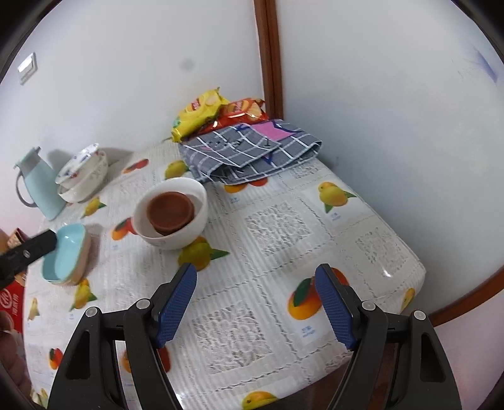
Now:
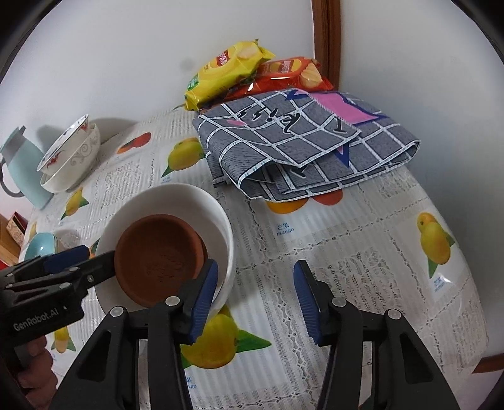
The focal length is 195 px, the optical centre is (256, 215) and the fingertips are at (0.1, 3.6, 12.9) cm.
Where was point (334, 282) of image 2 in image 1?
[261, 219]
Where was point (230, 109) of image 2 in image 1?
[202, 140]
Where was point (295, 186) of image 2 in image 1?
[238, 177]
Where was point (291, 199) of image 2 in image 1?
[236, 183]
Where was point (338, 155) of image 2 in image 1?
[265, 159]
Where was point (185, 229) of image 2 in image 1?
[183, 197]
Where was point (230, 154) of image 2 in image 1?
[203, 163]
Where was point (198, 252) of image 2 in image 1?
[190, 207]
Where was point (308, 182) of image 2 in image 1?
[245, 175]
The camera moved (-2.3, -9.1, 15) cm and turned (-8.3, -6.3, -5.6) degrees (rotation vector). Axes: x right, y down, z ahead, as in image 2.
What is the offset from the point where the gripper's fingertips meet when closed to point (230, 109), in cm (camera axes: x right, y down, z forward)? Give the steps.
Match in image 1: (202, 140)
Lens distortion: too large to triangulate
Depth ≈ 24.4 cm
Right of the camera ≈ -3.7 cm
Down from the camera ≈ -14.9 cm
From the fingertips = (right, down, depth) - fingertips = (-3.7, -14.9, 24.4) - (0.1, 3.6, 12.9) = (-3.8, -18.5, 11.5) cm
Would closing now pinch that exact spot? no
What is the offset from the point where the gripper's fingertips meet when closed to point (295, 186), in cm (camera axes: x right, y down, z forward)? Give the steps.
Match in image 1: (238, 177)
Lens distortion: small
Corrected for the turn = (238, 177) rotated by (8.3, 6.3, 5.6) degrees = (265, 146)
Parallax in y = 146 - 186 = -40 px
Pixels from centre = 146 - 215 = -69 px
Depth = (focal length × move down - pixels from centre × move ahead) / parallax = (195 × (-9.1) - (-69) × 15) / (-40) = (-1774.5 - (-1035)) / (-40) = -739.5 / (-40) = 18.5 cm
Right of the camera ≈ 3.9 cm
Down from the camera ≈ -2.7 cm
From the fingertips = (right, down, depth) - fingertips = (3.9, -2.7, 18.5) - (0.1, 3.6, 12.9) = (3.8, -6.3, 5.6) cm
Would closing now pinch that exact spot? no
